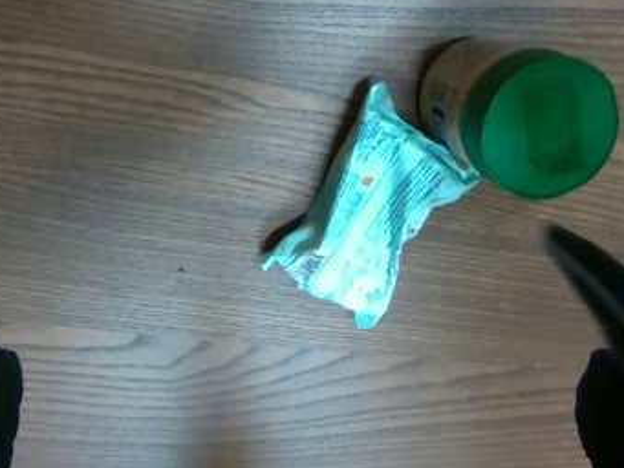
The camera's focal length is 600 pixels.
Lengthwise, the green-lidded jar comes in at around 9.4 centimeters.
The vector from the teal packet seen at [398, 176] to the green-lidded jar seen at [520, 112] has a length of 7.7 centimeters.
Side to side, the width of the green-lidded jar is about 6.0 centimeters.
Of the two, the teal packet and the green-lidded jar, the one nearest the camera is the green-lidded jar.
